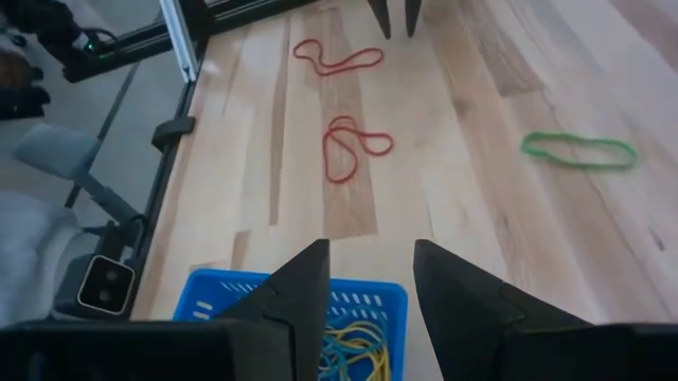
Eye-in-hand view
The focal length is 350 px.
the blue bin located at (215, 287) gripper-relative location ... left 10.2 centimetres, down 9.7 centimetres and forward 11.5 centimetres
